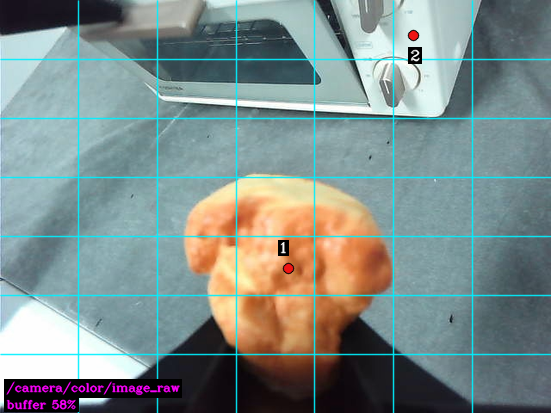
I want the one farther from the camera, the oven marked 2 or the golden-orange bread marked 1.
The oven.

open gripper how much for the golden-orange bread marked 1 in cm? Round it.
4 cm.

